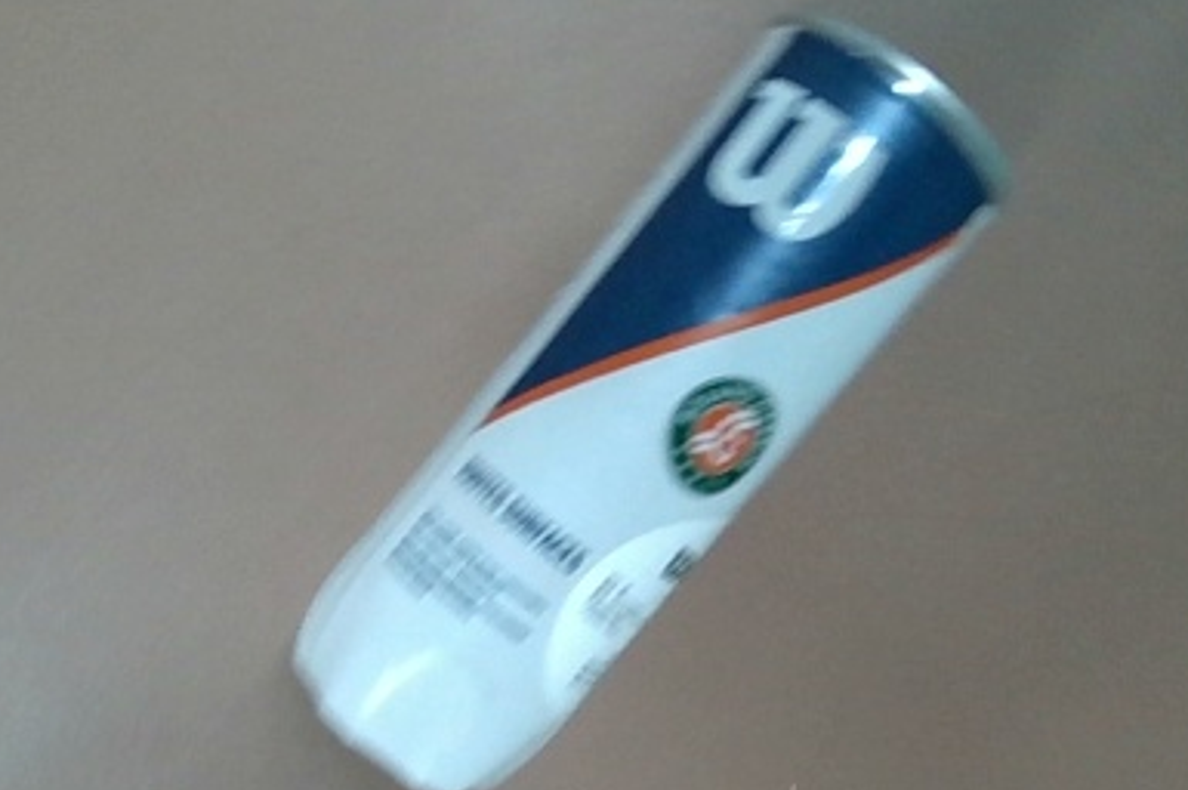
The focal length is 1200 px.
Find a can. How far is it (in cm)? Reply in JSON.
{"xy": [840, 174], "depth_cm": 27.6}
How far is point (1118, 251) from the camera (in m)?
0.35
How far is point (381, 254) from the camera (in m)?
0.35
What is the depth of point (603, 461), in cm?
28.5
